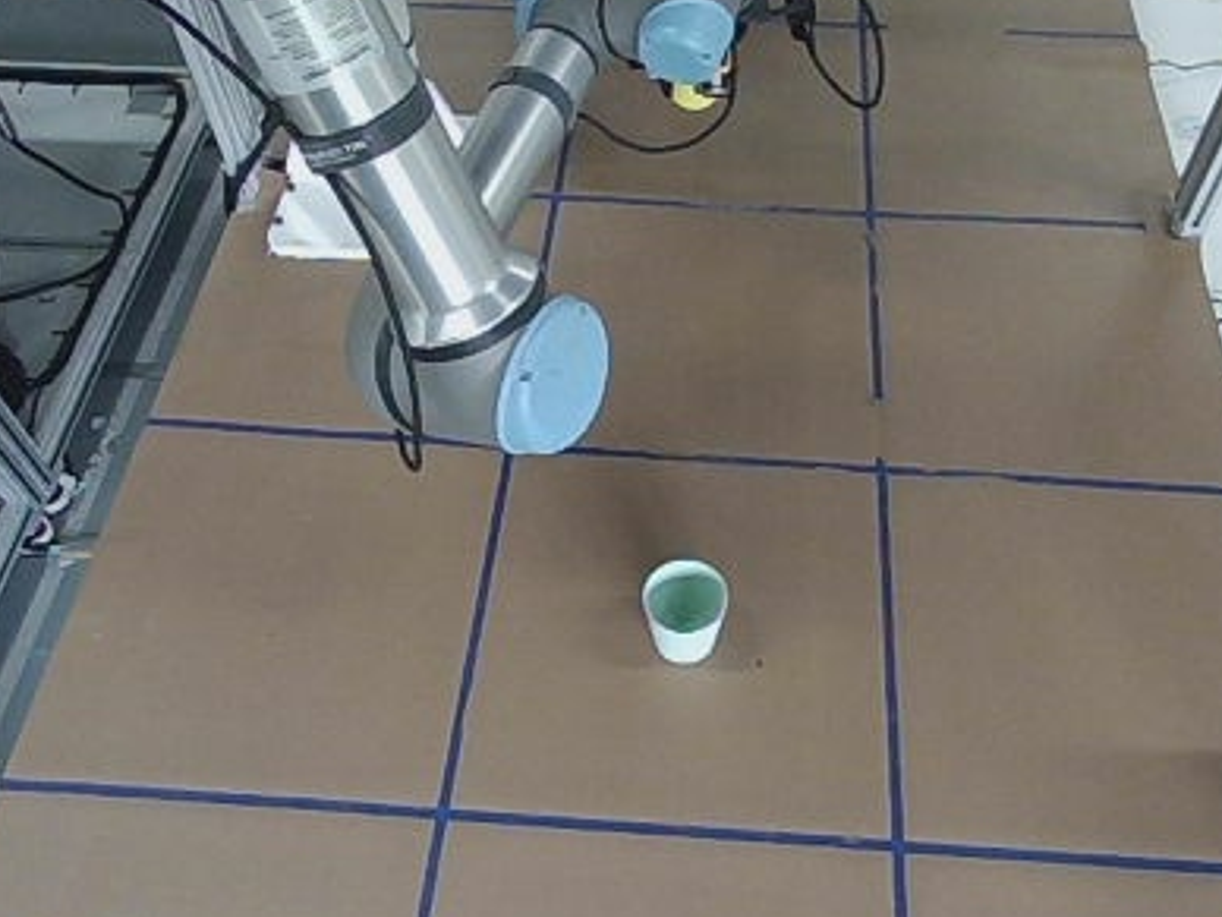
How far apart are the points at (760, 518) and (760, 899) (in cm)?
38.4
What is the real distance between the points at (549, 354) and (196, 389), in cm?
65.1
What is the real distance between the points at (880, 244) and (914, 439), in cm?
30.4
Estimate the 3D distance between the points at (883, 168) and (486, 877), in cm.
101.2
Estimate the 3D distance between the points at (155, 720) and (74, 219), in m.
1.815
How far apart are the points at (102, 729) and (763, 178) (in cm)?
100.0
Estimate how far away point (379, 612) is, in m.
1.138
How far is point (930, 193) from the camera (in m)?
1.490
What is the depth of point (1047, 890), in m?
0.981
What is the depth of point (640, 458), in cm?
124.2
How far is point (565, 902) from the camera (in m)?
0.978
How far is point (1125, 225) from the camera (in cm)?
144.8
